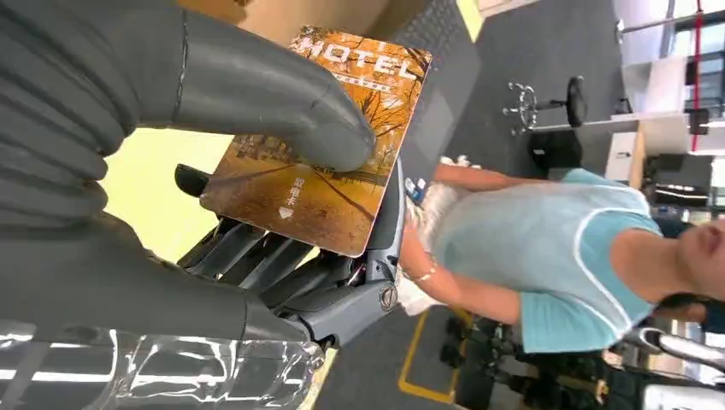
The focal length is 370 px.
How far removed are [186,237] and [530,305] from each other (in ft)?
2.129

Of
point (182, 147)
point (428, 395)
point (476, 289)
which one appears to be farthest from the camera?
point (428, 395)

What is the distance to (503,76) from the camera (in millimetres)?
2402

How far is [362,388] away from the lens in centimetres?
172.2

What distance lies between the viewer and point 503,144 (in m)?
2.495

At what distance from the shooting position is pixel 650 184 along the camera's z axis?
8.119 ft

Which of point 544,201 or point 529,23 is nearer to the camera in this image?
point 544,201

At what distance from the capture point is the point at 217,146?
0.385 metres

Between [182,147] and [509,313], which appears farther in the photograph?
[509,313]

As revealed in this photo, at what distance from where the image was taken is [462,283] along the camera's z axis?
0.728m

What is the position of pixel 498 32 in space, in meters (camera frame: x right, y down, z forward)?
(0.849, -1.103, 2.308)

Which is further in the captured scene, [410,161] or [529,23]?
[529,23]

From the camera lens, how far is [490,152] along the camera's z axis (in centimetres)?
236.4

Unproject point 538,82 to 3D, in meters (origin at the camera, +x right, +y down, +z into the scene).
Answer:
(1.370, -0.984, 2.871)

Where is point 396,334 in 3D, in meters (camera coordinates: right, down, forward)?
(0.171, 0.649, 1.895)

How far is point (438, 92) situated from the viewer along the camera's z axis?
0.642m

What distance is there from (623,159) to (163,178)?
109.13 inches

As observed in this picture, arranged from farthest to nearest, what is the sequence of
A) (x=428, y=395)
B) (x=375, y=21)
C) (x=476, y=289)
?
(x=428, y=395)
(x=476, y=289)
(x=375, y=21)

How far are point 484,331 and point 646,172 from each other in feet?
5.140

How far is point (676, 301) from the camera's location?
687mm

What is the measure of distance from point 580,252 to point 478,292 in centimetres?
21.5

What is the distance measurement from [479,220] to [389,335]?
1.166 metres

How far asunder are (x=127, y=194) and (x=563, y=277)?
740 millimetres
